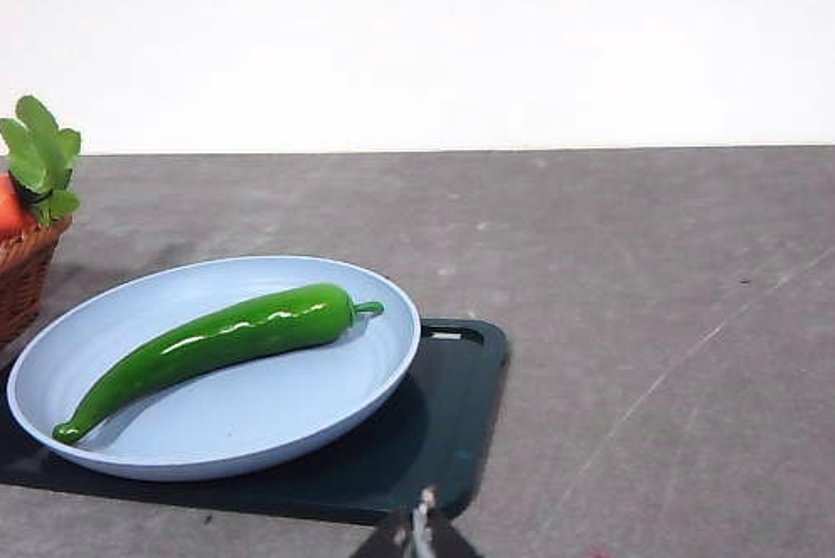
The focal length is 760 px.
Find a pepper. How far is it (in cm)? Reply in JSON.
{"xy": [305, 316], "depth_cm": 39.8}
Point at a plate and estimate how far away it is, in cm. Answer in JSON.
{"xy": [244, 417], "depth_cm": 36.7}
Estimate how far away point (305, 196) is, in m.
0.648
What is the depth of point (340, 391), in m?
0.380
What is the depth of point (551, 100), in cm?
68.3
